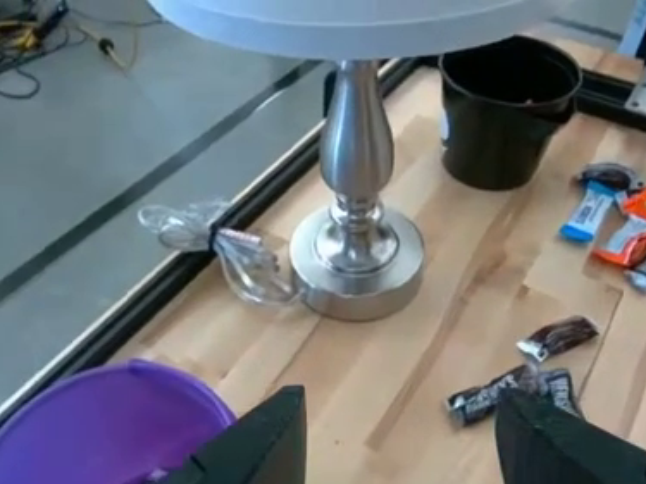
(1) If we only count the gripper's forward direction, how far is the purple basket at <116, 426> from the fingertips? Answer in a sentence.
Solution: Along where the gripper points, the separation between its tips and the purple basket at <116, 426> is 8.9 inches.
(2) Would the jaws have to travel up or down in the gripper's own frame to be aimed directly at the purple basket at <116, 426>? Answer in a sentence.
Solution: In the end effector's frame, the vertical direction toward the purple basket at <116, 426> is down.
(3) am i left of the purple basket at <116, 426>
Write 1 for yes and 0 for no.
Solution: 0
